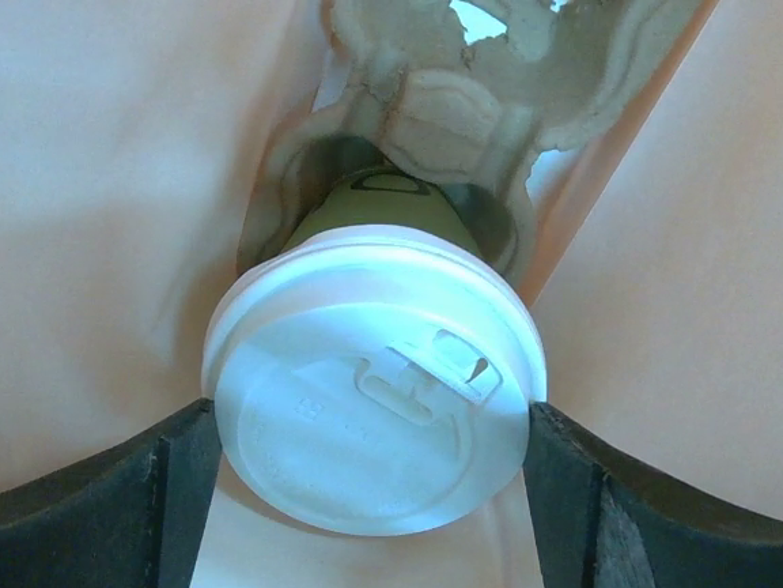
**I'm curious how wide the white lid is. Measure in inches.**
3.1 inches.

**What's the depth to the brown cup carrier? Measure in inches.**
8.2 inches.

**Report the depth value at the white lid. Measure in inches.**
5.3 inches.

